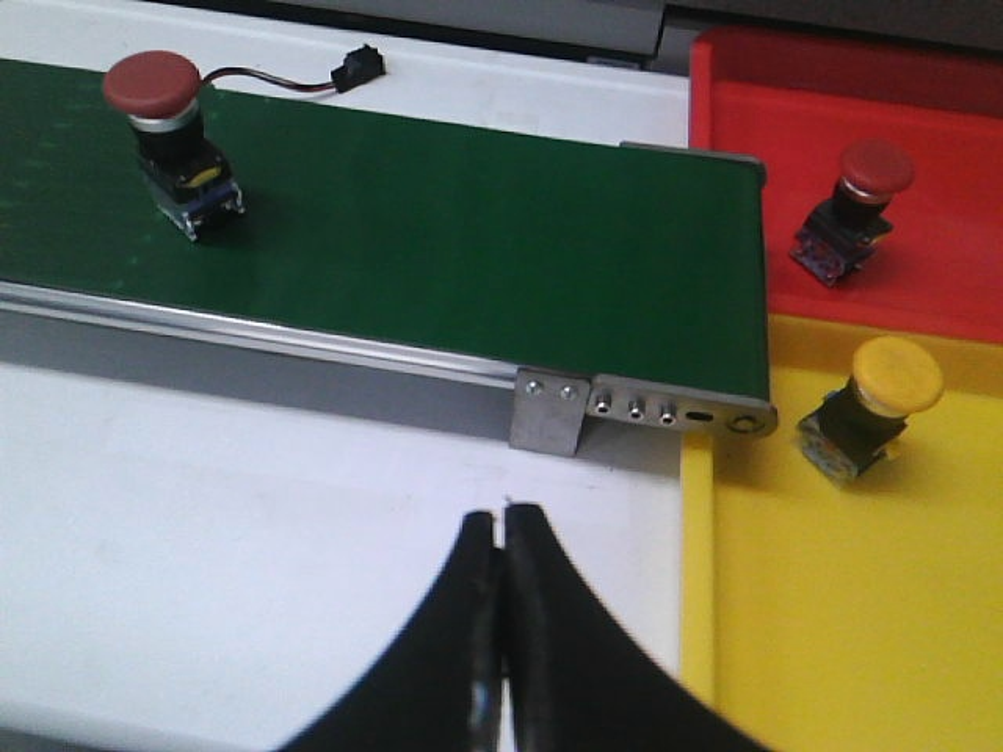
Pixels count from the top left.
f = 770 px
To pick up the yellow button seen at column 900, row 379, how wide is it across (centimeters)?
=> 3.7
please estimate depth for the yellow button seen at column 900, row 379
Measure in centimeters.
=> 32.9
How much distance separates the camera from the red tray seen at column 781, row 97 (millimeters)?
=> 554
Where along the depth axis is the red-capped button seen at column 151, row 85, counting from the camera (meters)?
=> 0.316
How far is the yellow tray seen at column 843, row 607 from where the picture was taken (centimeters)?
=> 34.7
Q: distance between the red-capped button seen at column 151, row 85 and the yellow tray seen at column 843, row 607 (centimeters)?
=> 37.0
